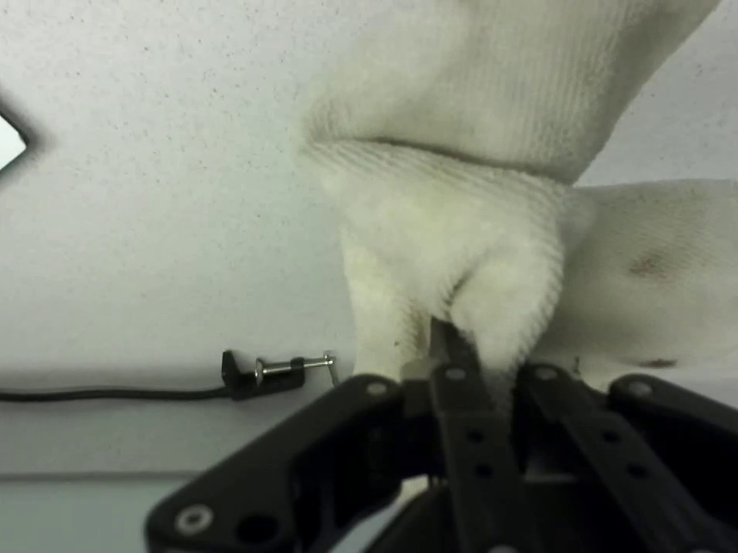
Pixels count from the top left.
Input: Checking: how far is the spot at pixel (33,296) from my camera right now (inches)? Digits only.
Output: 21.6
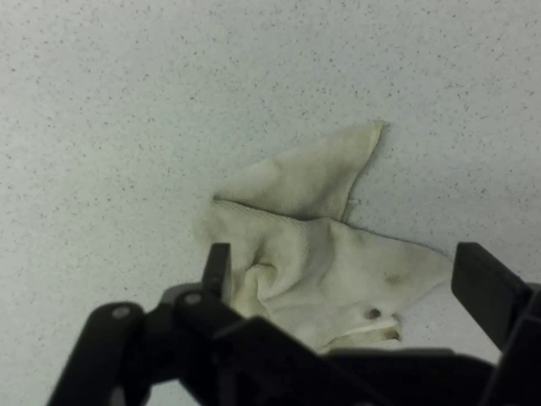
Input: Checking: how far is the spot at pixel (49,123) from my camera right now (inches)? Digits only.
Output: 11.6
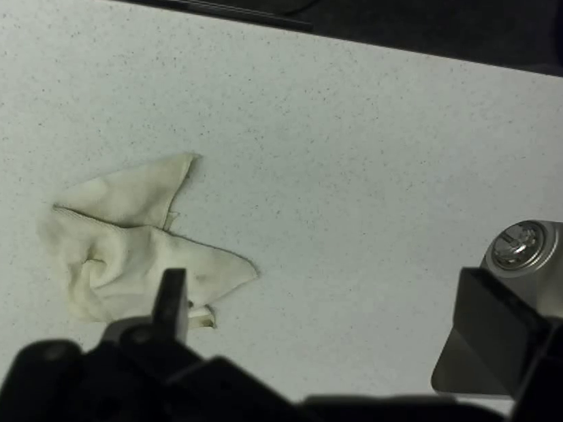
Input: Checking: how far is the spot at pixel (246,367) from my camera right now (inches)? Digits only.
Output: 23.8
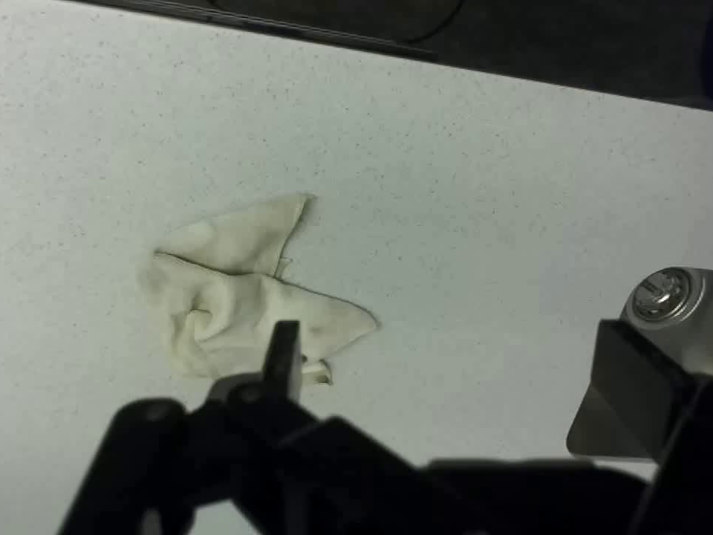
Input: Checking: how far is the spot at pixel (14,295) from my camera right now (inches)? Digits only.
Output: 18.8
